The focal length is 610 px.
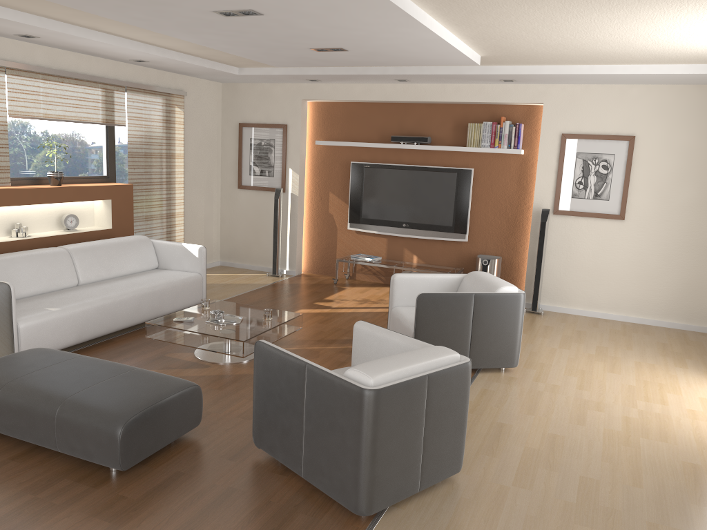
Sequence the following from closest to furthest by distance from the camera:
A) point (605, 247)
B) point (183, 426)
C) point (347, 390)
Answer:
point (347, 390), point (183, 426), point (605, 247)

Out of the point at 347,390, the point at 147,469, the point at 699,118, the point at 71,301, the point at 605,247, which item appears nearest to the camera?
the point at 347,390

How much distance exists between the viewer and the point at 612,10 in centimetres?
370

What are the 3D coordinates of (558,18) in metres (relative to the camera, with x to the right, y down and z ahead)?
(1.33, -1.60, 3.98)

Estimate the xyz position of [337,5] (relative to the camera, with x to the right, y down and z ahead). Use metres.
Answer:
(-0.09, -1.52, 3.58)

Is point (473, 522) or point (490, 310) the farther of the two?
point (490, 310)

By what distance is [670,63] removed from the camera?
547 centimetres

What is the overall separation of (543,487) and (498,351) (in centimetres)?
169

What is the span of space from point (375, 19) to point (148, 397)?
2661 millimetres

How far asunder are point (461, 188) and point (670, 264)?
2414 mm

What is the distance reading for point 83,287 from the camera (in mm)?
5457

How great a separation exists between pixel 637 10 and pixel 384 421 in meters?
2.88

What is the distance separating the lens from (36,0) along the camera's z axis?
4212 millimetres

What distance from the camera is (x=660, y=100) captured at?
247 inches

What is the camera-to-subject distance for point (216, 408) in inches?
156

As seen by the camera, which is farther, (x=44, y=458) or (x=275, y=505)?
(x=44, y=458)

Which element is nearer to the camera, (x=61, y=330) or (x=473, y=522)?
(x=473, y=522)

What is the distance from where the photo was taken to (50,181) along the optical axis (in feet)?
19.8

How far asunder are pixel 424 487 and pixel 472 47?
12.2ft

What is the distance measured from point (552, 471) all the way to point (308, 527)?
1.44 meters

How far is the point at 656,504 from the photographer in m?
3.09

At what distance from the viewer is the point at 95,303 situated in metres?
4.99

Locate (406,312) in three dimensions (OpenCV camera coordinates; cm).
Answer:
(44, 39, 511)
